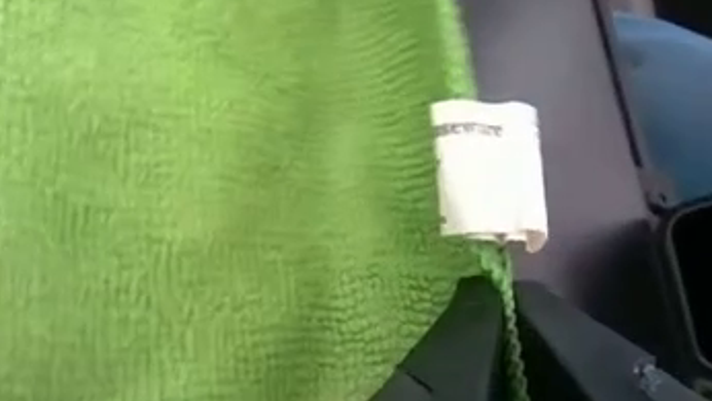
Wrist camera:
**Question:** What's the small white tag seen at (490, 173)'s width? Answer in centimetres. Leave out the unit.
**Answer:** 1.7

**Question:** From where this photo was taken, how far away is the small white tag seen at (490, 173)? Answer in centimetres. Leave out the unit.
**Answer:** 9.7

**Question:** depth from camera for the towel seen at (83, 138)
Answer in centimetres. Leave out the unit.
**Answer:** 8.9

